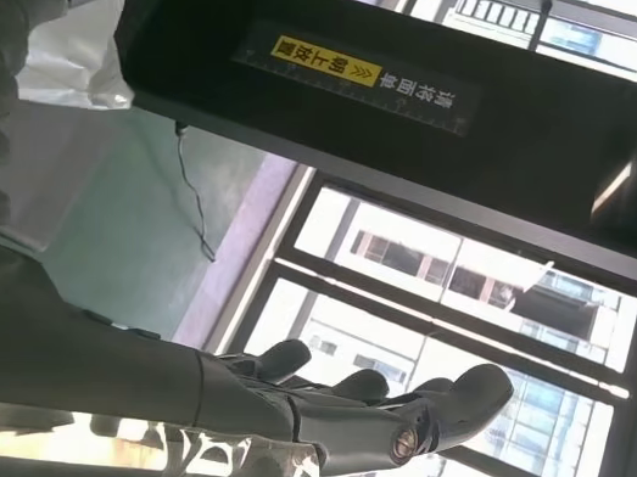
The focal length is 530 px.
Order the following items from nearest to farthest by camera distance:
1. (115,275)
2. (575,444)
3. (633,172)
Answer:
(633,172)
(115,275)
(575,444)

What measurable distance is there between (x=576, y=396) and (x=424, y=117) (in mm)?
2404

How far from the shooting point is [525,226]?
355 millimetres

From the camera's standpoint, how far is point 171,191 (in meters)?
0.63

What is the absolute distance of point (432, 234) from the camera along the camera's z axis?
2.83 meters

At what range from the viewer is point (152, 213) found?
0.61 metres

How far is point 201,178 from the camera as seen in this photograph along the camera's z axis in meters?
0.68

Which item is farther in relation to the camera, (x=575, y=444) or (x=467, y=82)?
(x=575, y=444)

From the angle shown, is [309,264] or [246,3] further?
[309,264]

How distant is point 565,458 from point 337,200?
5.799ft

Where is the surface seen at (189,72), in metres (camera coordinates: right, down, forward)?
(-0.101, -0.132, 0.430)

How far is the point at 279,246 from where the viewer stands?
2979mm

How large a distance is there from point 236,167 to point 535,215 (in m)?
0.50

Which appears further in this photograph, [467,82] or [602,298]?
[602,298]

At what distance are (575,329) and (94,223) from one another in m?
2.47

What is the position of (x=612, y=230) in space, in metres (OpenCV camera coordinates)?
(0.198, -0.005, 0.336)

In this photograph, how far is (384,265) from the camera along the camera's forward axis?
110.97 inches

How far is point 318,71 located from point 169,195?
0.950 feet

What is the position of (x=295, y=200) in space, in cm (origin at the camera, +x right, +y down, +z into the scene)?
(-12.5, -21.9, 305.6)

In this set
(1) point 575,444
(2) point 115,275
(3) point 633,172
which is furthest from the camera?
(1) point 575,444

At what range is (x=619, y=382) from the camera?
2308 mm

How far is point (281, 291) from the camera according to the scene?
286.9 centimetres

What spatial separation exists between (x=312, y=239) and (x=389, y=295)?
554mm
